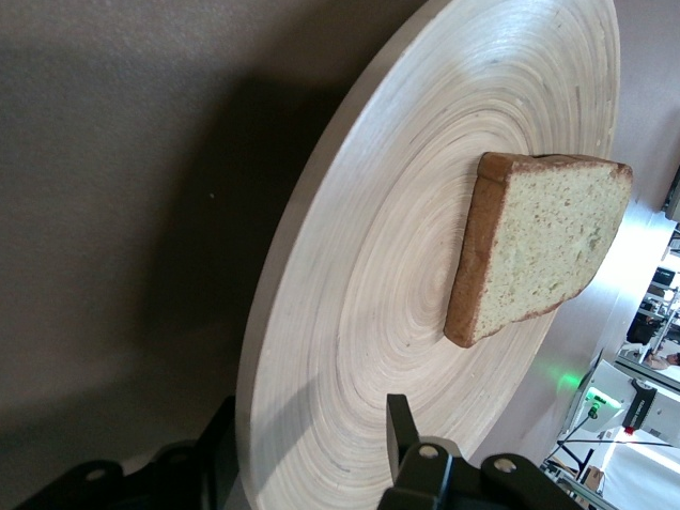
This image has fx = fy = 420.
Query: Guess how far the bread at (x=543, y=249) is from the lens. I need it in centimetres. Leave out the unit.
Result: 25.4
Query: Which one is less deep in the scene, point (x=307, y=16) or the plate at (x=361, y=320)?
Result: point (x=307, y=16)
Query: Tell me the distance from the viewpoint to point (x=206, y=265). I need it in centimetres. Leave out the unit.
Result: 13.9
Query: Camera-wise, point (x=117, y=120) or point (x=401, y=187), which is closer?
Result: point (x=117, y=120)
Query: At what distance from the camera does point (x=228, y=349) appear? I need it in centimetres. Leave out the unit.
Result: 15.9
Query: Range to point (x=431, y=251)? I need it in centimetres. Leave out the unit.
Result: 22.0
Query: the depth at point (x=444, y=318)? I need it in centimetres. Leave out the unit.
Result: 25.8
